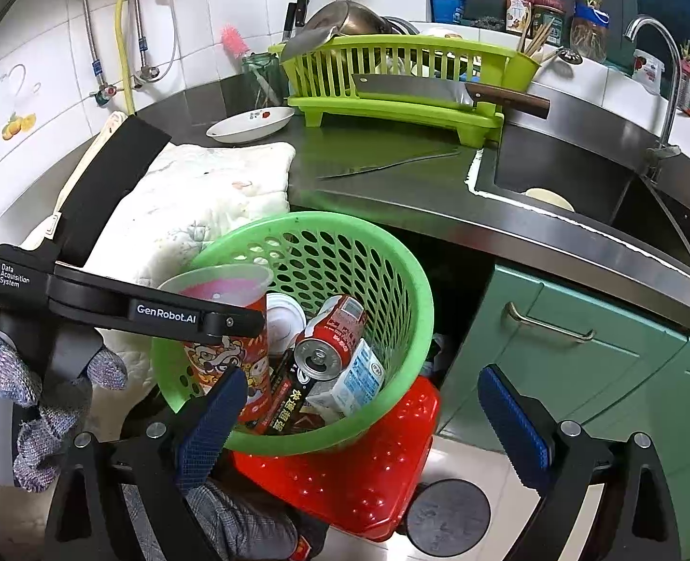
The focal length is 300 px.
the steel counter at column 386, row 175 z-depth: 35.2 centimeters
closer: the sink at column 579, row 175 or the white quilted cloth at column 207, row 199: the white quilted cloth
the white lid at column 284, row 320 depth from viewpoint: 37.3 centimeters
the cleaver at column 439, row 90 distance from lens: 35.3 centimeters
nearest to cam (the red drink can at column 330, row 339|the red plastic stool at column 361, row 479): the red drink can
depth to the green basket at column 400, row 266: 28.8 centimeters
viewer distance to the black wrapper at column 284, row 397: 31.5 centimeters
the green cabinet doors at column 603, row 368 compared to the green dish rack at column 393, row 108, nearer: the green cabinet doors
